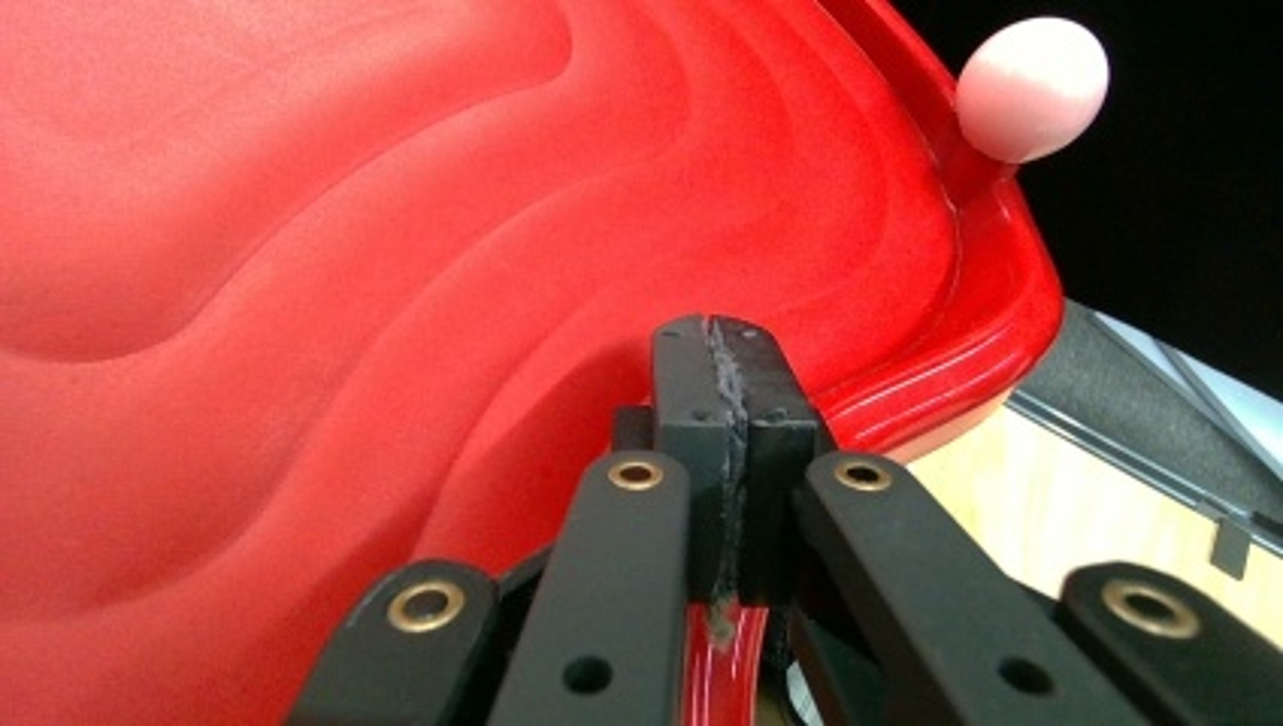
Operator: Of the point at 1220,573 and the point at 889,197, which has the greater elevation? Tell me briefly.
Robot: It's the point at 889,197.
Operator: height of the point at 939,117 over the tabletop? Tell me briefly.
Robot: Its height is 32.0 centimeters.
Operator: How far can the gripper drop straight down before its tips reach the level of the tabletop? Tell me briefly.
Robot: The tips are 32.5 centimeters up.
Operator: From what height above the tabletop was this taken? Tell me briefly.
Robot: It's 41.5 centimeters up.
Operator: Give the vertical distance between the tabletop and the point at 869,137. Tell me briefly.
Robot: Its height is 31.2 centimeters.
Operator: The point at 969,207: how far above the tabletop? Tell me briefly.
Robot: It's 31.1 centimeters up.
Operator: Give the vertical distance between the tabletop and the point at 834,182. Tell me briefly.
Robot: Its height is 30.9 centimeters.
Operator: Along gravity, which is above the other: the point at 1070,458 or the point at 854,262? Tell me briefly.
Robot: It's the point at 854,262.
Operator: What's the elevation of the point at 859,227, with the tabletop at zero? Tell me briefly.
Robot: It's 30.6 centimeters up.
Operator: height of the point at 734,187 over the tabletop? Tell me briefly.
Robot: It's 30.9 centimeters up.
